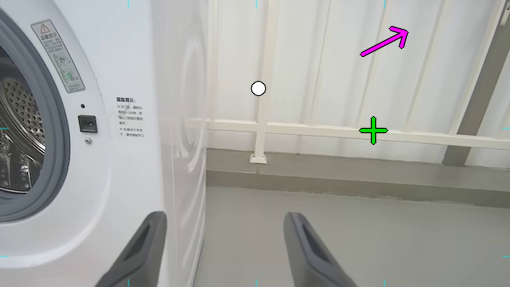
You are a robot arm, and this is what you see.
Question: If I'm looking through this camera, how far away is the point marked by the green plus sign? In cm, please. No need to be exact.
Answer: around 123 cm

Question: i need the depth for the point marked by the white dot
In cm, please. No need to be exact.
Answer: around 118 cm

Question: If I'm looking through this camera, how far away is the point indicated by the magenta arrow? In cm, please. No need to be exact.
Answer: around 118 cm

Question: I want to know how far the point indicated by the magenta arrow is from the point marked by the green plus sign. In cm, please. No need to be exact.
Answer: around 35 cm

